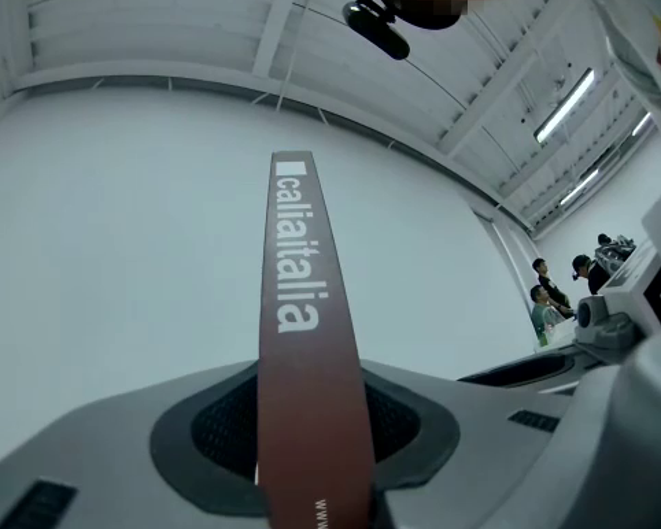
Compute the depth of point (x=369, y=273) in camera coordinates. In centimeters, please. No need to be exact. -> 74 centimeters
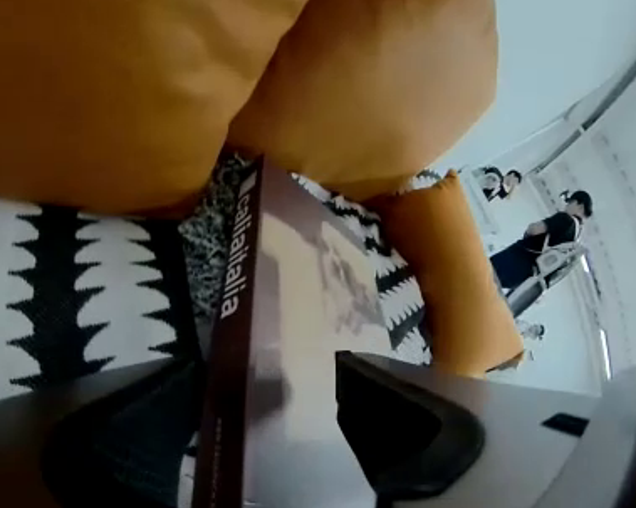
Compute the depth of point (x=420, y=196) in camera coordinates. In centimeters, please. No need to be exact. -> 43 centimeters
